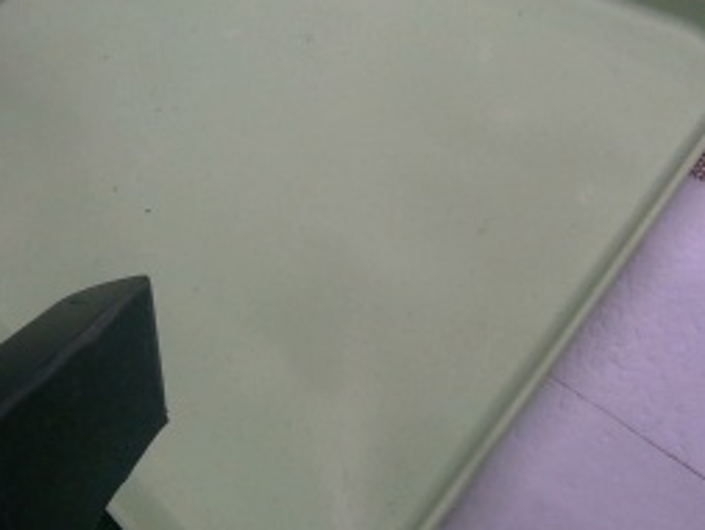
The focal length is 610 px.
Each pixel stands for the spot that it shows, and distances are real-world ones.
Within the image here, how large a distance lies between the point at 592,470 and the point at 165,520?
0.122 m

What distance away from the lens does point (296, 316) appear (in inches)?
8.05

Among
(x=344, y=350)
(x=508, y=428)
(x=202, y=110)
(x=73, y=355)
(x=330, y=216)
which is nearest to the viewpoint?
(x=73, y=355)

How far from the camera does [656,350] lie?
17.5cm

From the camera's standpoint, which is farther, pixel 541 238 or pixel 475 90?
pixel 475 90

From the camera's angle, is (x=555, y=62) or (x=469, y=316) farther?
(x=555, y=62)

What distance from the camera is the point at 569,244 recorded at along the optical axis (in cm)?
19.6

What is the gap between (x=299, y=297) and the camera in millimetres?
208

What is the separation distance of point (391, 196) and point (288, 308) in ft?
0.180

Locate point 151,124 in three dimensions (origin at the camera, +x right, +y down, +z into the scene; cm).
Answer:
(-8.5, -6.0, 26.4)

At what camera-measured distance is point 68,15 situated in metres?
0.315

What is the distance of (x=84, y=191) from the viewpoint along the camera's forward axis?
0.830 ft

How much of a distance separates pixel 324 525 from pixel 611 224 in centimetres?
13.0

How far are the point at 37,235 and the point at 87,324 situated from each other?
19.1cm

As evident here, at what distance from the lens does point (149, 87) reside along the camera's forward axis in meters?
0.277

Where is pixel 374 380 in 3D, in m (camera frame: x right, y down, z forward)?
(0.007, 0.036, 0.187)

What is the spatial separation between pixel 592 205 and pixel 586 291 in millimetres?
34

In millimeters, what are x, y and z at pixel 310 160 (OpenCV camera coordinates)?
(-16, -40, 236)

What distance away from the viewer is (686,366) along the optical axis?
17.1cm

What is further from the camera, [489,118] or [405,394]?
[489,118]

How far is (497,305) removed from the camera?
0.191 meters

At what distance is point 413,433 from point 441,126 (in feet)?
0.383

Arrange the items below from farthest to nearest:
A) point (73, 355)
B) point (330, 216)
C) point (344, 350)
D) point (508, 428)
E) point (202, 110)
point (202, 110)
point (330, 216)
point (344, 350)
point (508, 428)
point (73, 355)
